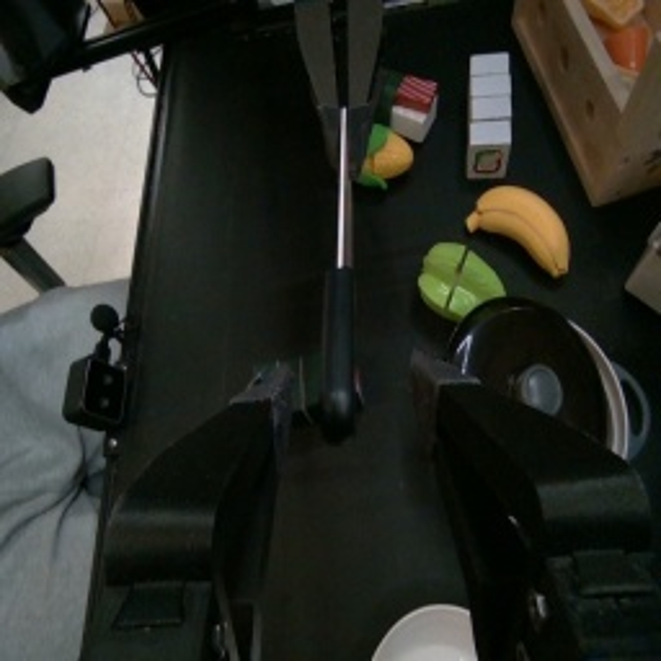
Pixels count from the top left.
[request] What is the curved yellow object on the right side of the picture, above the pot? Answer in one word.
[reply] Banana
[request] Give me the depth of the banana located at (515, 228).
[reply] From the look of it, the banana located at (515, 228) is 315 millimeters from the camera.
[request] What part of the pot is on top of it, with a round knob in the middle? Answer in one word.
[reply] Lid
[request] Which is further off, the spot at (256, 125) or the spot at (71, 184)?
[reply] Measured from the camera, the farther of the spot at (256, 125) and the spot at (71, 184) is the spot at (71, 184).
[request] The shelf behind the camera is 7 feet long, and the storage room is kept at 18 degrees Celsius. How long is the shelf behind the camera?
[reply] 7 feet long
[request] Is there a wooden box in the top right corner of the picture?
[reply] Yes, there is a wooden box in the top right corner.
